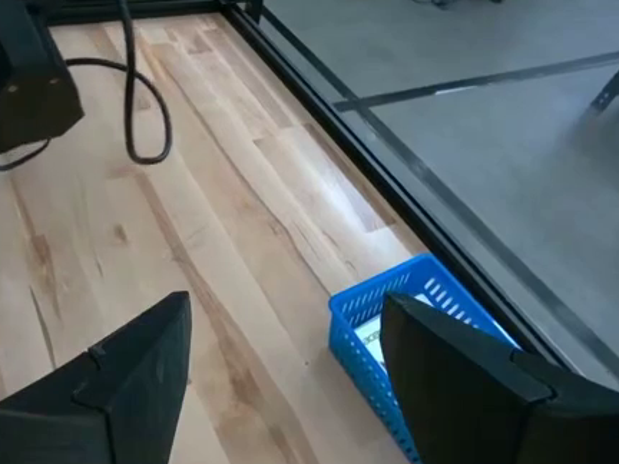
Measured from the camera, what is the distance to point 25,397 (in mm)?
58

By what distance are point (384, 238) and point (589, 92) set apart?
9.404 feet

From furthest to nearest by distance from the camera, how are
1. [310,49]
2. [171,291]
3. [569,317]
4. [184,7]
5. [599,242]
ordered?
[310,49], [599,242], [569,317], [184,7], [171,291]

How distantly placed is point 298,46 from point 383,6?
2.850 feet

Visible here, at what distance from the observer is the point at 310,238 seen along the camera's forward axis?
0.453 meters

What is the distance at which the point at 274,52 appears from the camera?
2.070 feet

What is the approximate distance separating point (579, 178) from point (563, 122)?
1.425 feet

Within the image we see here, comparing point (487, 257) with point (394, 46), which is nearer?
point (487, 257)

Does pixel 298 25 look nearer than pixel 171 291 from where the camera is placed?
No

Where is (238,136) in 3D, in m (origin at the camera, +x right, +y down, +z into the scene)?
(-0.081, -0.108, 0.523)

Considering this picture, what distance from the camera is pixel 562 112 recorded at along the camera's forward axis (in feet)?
8.504

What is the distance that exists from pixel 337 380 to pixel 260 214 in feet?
0.572

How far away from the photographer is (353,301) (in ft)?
1.184

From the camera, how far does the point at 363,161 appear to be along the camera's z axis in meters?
0.532

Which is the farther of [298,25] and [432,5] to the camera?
[432,5]

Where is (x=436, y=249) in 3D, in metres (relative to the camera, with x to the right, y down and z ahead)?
(0.122, 0.018, 0.477)

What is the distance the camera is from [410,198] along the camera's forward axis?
505 mm

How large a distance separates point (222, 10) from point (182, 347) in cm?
70.1

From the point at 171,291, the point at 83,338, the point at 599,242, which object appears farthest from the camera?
the point at 599,242

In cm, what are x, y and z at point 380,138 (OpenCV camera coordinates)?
(29.6, -40.3, 205.9)

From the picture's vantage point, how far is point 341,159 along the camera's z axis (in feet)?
1.776

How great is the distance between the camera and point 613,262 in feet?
6.351

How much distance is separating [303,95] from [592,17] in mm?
3809
